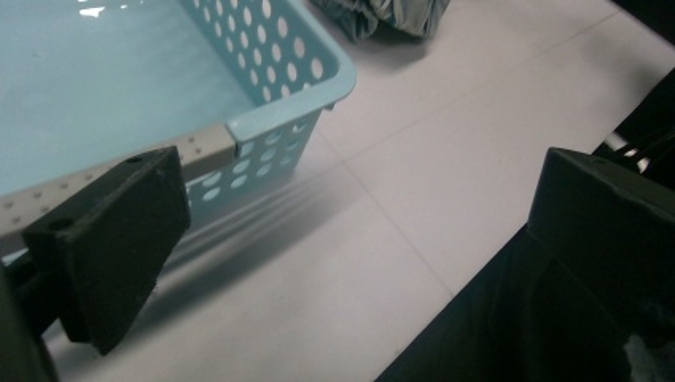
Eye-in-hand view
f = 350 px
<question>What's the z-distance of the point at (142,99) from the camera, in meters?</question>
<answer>0.205 m</answer>
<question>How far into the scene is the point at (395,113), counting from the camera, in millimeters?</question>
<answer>265 mm</answer>
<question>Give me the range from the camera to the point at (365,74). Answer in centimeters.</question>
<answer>27.6 cm</answer>
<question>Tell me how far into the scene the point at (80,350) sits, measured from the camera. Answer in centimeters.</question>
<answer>14.4 cm</answer>
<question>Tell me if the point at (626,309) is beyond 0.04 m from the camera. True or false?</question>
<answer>true</answer>
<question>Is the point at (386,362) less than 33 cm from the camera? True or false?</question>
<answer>true</answer>
